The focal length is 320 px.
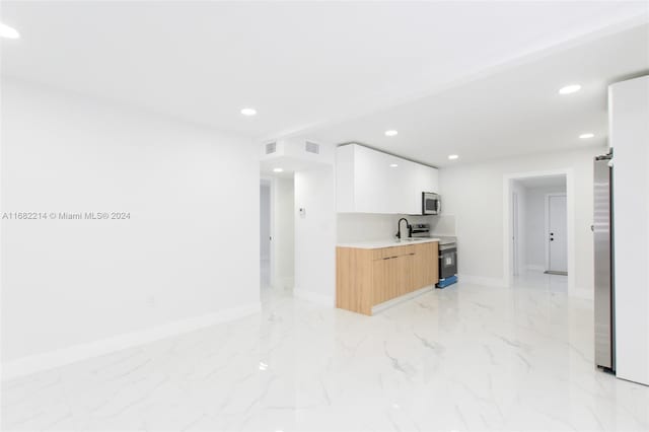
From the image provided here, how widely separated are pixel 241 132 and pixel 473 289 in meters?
4.59

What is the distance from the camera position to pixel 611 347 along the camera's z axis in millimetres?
2488

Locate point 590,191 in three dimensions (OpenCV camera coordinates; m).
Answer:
(4.15, -0.39, 4.91)

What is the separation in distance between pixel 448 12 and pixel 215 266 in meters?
3.32

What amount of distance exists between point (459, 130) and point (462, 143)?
739 millimetres

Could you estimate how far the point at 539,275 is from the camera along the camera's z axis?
702 centimetres

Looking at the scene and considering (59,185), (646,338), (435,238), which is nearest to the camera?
(646,338)

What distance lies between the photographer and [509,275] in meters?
5.70

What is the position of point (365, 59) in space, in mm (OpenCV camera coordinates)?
(294, -1120, 2254)

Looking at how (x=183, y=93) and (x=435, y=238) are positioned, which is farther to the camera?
(x=435, y=238)

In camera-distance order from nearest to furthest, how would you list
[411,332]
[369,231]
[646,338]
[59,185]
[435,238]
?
[646,338], [59,185], [411,332], [369,231], [435,238]

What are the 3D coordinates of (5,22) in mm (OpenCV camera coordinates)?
(-1855, -1123, 1834)

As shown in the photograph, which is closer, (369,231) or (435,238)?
(369,231)

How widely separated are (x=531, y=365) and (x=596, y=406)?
57cm

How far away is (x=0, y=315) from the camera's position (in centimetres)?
245

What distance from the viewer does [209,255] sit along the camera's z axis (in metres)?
3.71

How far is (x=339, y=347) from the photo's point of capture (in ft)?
9.98

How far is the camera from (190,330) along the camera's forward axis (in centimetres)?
351

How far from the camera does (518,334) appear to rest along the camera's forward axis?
133 inches

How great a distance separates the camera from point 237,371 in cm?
256

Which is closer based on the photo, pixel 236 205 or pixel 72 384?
pixel 72 384

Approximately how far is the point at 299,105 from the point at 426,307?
3.19 metres

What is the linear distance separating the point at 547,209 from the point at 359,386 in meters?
7.51
